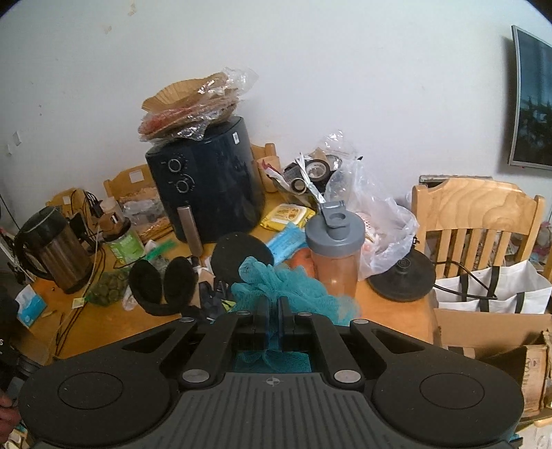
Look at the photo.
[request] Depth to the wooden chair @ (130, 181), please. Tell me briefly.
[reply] Somewhere near 97.4 cm.
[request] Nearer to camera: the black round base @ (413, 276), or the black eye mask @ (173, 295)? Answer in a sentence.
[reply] The black round base is nearer.
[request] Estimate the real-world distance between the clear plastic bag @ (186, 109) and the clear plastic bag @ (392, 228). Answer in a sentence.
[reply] They're about 47.2 cm apart.
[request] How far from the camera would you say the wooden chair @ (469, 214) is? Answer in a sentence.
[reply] It's roughly 46.2 cm from the lens.
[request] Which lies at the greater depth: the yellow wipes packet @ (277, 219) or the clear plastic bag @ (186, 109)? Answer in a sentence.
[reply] The yellow wipes packet is deeper.
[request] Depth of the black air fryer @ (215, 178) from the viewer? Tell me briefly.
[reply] Roughly 55.1 cm from the viewpoint.
